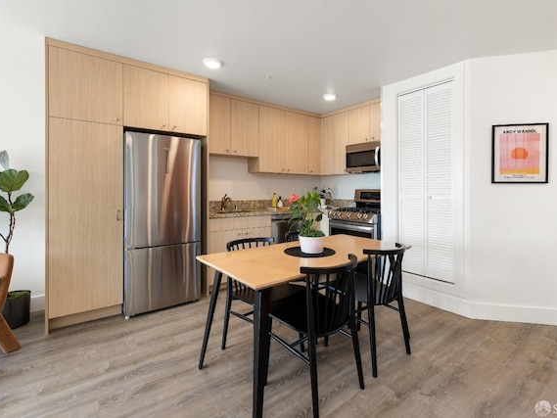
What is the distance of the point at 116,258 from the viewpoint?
9.34 ft

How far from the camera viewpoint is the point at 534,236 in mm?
2637

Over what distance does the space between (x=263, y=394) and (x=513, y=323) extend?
2.46 m

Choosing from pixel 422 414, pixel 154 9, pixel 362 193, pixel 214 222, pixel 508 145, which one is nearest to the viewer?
pixel 422 414

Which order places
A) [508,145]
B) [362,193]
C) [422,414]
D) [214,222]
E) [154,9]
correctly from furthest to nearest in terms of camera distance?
[362,193] > [214,222] > [508,145] > [154,9] > [422,414]

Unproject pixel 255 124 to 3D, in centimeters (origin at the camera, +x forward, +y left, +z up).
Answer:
(415, 31, 118)

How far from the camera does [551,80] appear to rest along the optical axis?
2.55m

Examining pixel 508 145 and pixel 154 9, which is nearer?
pixel 154 9

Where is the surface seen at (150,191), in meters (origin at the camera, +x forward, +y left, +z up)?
(2.91, 1.25, 0.17)

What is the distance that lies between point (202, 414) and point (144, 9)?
2.60 meters

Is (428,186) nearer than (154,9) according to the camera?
No

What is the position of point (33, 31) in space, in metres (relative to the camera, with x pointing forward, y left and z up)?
(2.39, 1.93, 1.40)

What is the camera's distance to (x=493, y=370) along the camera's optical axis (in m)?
1.96

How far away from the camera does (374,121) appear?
13.0 feet

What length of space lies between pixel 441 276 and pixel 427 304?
14.0 inches

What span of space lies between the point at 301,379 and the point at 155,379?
955 mm

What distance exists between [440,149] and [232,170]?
2728 millimetres

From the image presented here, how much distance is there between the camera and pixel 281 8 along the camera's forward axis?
2020mm

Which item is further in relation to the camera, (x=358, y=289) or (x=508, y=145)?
(x=508, y=145)

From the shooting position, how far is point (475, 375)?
6.28 ft

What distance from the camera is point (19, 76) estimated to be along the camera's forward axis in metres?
2.95

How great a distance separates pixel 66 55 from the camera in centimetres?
255

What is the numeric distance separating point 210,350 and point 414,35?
2.97m
